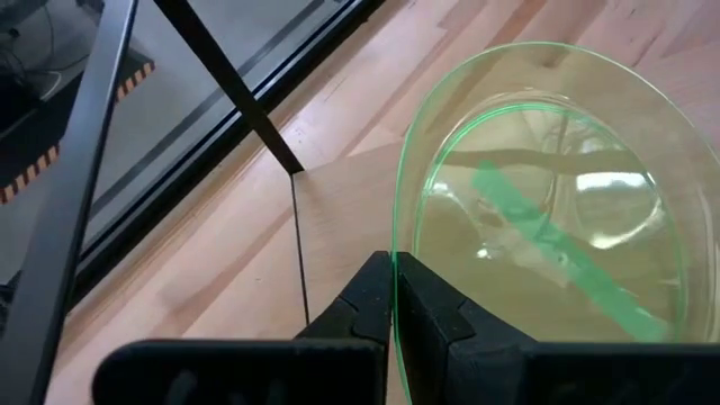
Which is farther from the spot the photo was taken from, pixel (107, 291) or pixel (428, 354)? pixel (107, 291)
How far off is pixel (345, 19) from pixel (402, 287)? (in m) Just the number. 0.337
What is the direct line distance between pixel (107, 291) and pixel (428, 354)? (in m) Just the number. 0.304
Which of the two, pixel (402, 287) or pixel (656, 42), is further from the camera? pixel (656, 42)
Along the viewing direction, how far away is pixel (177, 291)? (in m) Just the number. 0.269
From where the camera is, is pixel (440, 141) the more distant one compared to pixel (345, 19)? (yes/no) no
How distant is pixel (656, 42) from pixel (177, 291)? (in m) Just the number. 0.406
